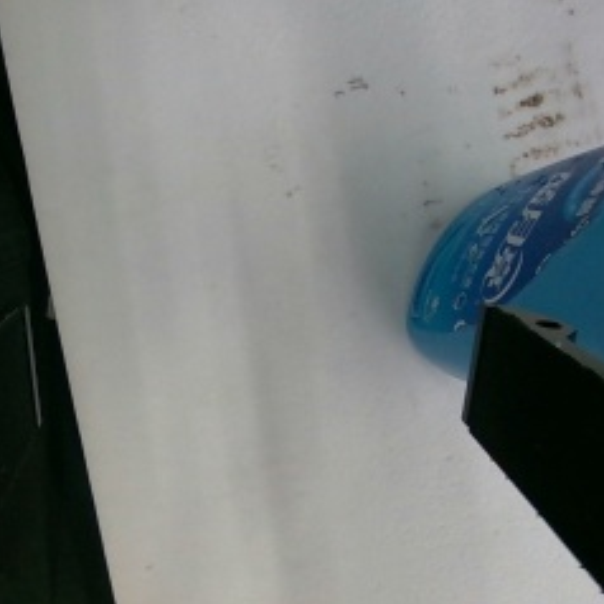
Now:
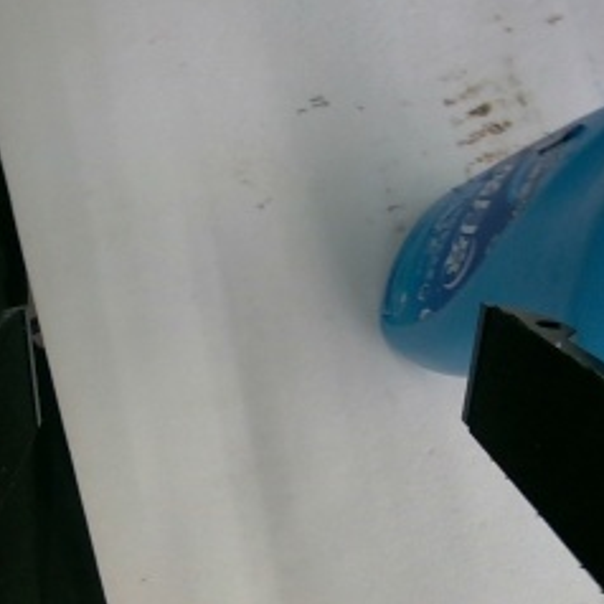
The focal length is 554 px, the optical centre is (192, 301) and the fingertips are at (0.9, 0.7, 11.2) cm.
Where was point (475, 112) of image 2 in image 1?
[526, 103]
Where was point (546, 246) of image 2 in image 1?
out of view
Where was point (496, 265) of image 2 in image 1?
[547, 286]
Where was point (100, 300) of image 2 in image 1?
[117, 285]
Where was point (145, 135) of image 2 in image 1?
[172, 112]
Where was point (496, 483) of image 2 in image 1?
[504, 487]
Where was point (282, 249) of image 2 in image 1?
[309, 241]
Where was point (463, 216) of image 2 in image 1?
[509, 224]
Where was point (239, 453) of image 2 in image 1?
[252, 447]
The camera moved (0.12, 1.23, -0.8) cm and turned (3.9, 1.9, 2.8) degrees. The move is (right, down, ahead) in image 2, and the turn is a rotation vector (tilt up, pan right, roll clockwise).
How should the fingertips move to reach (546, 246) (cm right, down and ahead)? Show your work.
Same point in image 1: out of view, so can't triangulate
Depth by eye ≈ 13.3 cm
Right of the camera = (x − centre x) × depth / focal length = (546 − 192) × 13.3 / 554 = 8.5 cm
Down from the camera = (y − centre y) × depth / focal length = (246 − 301) × 13.3 / 554 = -1.3 cm
From the fingertips = (right, down, depth) − fingertips = (8.5, -1.3, 13.3) − (0.9, 0.7, 11.2) = (7.6, -2.0, 2.1) cm
Between the fingers? no
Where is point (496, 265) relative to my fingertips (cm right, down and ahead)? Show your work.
Same point in image 1: (547, 286)
Lens distortion: small
Corrected for the turn = (547, 286) rotated by (-3.9, -1.9, -2.8) degrees = (521, 307)
Shift in y = 307 − 265 = 42 px
Pixels from centre = 307 − 301 = 6 px
Depth = (focal length × move down − pixels from centre × move ahead) / shift = (554 × 1.23 − 6 × (-0.8)) / 42 = (681.42 − (-4.8)) / 42 = 686.22 / 42 = 16.3 cm
Right of the camera = (x − centre x) × depth / focal length = (496 − 192) × 16.3 / 554 = 8.9 cm
Down from the camera = (y − centre y) × depth / focal length = (265 − 301) × 16.3 / 554 = -1.1 cm
From the fingertips = (right, down, depth) − fingertips = (8.9, -1.1, 16.3) − (0.9, 0.7, 11.2) = (8.0, -1.8, 5.1) cm
Between the fingers? no
